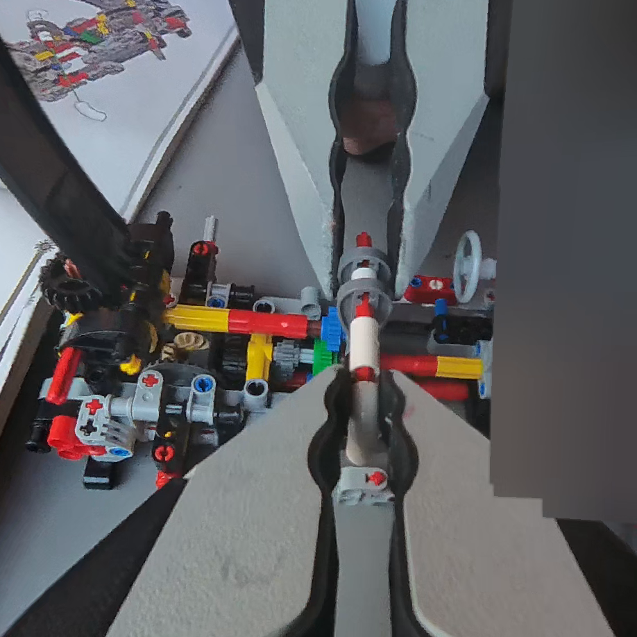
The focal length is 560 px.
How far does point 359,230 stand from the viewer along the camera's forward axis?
263mm

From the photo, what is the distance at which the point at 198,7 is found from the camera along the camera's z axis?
0.356 m

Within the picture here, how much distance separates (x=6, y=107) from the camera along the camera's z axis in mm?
138

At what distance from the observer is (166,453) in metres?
0.168

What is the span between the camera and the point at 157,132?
0.942 ft

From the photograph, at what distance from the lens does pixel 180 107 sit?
301mm

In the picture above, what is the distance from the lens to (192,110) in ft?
0.985

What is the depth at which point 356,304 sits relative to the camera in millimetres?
160
